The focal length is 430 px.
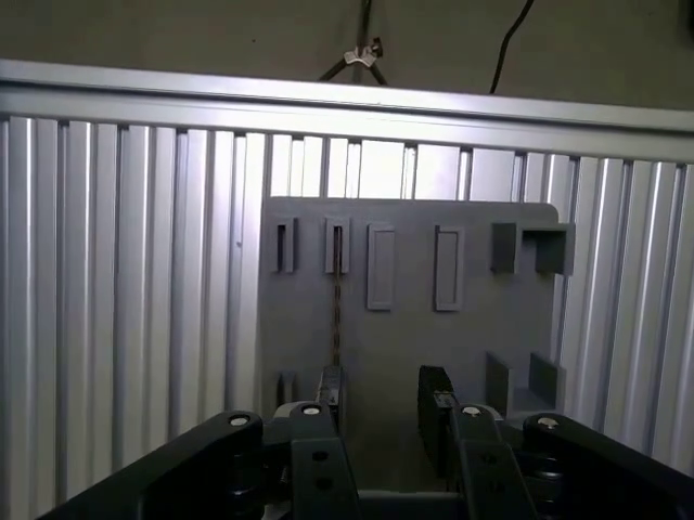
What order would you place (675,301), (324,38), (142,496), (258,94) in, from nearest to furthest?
(142,496), (258,94), (675,301), (324,38)

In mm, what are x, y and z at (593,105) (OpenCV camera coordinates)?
(174, -113, 301)

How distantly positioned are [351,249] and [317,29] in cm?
89.5

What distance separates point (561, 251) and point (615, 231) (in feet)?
0.242

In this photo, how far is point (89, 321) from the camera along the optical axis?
11.75 inches

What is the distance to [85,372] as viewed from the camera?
0.301 meters

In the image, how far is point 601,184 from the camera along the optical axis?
30.7 cm

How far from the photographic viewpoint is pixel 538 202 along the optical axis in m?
0.304

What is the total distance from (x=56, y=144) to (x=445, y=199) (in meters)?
0.267

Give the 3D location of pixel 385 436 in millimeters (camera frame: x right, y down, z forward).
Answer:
(27, 123, 307)

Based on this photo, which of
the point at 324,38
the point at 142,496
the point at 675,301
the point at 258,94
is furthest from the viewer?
the point at 324,38

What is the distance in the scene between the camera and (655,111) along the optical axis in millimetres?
303

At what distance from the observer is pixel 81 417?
0.994 feet

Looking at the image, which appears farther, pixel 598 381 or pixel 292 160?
pixel 598 381

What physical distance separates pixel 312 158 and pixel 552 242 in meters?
0.169

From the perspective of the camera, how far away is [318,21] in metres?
1.000

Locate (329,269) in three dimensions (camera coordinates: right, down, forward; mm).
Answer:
(-12, 3, 286)

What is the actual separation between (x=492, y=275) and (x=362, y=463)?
16.4 cm

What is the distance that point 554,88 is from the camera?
3.417ft

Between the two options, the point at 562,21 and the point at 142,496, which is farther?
the point at 562,21

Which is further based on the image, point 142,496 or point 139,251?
point 139,251

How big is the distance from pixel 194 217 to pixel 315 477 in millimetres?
249

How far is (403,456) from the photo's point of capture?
30.9 centimetres
